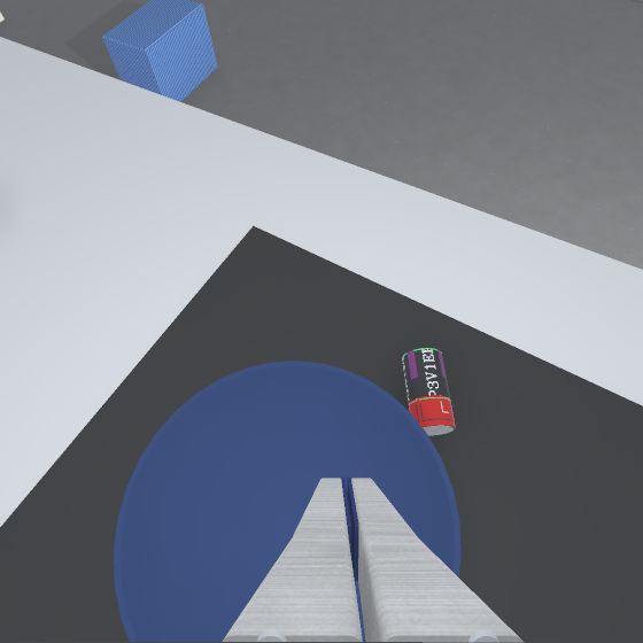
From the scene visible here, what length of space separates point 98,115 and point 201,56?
4.748ft

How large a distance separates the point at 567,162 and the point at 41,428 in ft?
5.413

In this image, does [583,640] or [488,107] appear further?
[488,107]

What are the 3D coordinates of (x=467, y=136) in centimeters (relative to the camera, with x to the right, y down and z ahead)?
(51.1, -64.7, 151.9)

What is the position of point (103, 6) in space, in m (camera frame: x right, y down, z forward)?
(-0.984, -1.425, 1.969)

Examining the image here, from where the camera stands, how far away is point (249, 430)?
0.268 meters

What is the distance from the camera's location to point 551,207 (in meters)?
1.359

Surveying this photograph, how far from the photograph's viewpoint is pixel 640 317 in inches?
12.40

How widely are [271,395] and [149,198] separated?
224mm

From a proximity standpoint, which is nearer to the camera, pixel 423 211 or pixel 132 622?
pixel 132 622

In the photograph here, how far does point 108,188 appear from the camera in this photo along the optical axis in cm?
38.5

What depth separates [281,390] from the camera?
10.45 inches

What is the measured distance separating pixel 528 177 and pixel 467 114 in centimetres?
35.1

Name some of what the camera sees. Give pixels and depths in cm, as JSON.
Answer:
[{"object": "bowl", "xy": [258, 490], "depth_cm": 25.9}, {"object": "battery", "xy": [428, 390], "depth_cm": 26.4}]

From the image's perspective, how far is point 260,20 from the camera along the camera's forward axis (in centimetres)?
189.2

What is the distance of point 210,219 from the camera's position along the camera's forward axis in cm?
36.6

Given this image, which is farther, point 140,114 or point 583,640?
point 140,114

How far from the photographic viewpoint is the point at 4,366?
1.002 feet
